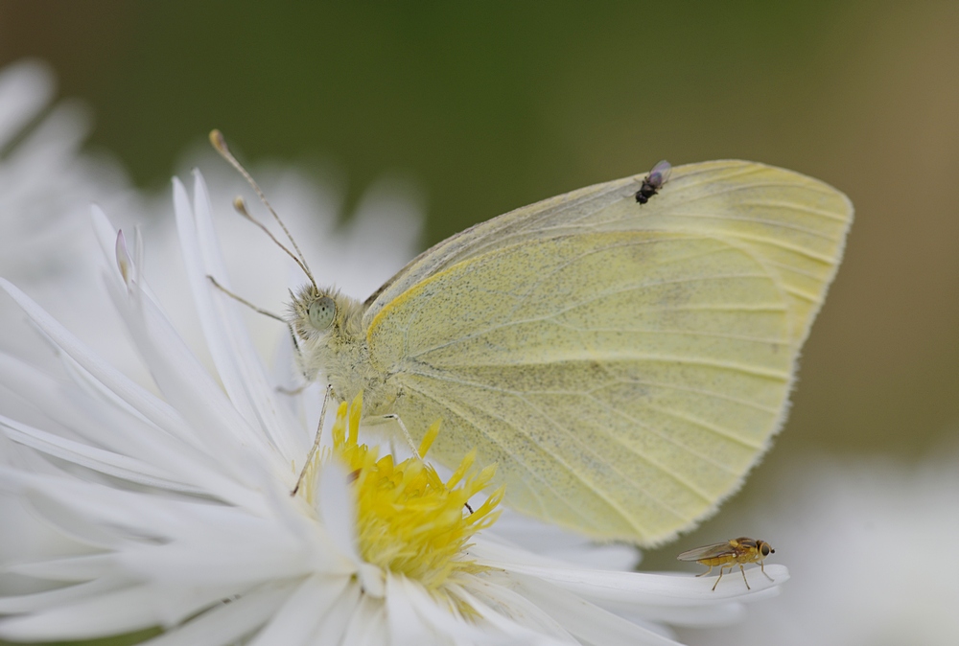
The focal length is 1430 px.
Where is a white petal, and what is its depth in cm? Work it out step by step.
Location: (232, 329)
Edges: (175, 185), (290, 458)
Span in the image = sqrt((290 - 175)^2 + (458 - 185)^2) = 296 px
True span ≈ 1.5 cm
Depth = focal length * true span / span in the image = 1430 * 1.5 / 296 = 7.2 cm
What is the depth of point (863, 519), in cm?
10.5
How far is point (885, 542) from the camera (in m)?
0.103
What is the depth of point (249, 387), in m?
0.070
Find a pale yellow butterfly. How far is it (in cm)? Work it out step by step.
Location: (601, 341)
Edges: (306, 376), (824, 291)
Span in the image = sqrt((824 - 306)^2 + (376 - 291)^2) = 525 px
True span ≈ 2.9 cm
Depth = focal length * true span / span in the image = 1430 * 2.9 / 525 = 7.9 cm
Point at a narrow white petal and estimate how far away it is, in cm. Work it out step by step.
Location: (622, 581)
Edges: (473, 552), (783, 581)
Span in the image = sqrt((783 - 473)^2 + (581 - 552)^2) = 311 px
True span ≈ 1.4 cm
Depth = focal length * true span / span in the image = 1430 * 1.4 / 311 = 6.4 cm
